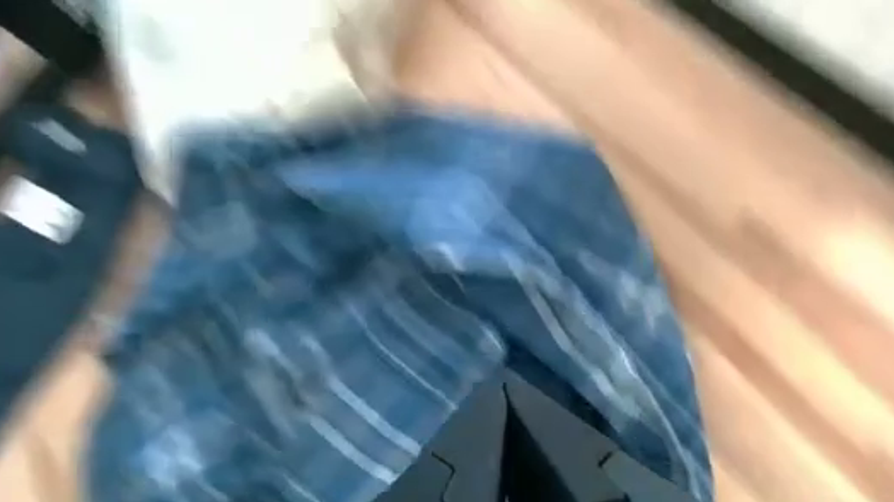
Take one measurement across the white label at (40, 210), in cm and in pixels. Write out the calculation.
Actual size ≈ 3.8 cm
Endpoints: (32, 229), (50, 192)
Size in pixels = sqrt((50 - 32)^2 + (229 - 192)^2) = 41 px
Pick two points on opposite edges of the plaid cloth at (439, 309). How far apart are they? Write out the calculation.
Actual size ≈ 36.6 cm
Endpoints: (123, 323), (668, 300)
Size in pixels = sqrt((668 - 123)^2 + (323 - 300)^2) = 545 px
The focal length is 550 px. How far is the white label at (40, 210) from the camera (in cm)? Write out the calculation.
Depth = focal length * actual size / size in pixels = 550 * 3.8 / 41 = 51.0 cm
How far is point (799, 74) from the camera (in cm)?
33.4
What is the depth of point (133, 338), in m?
0.386
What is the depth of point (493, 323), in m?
0.257
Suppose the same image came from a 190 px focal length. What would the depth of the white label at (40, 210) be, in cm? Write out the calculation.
Depth = focal length * actual size / size in pixels = 190 * 3.8 / 41 = 17.6 cm
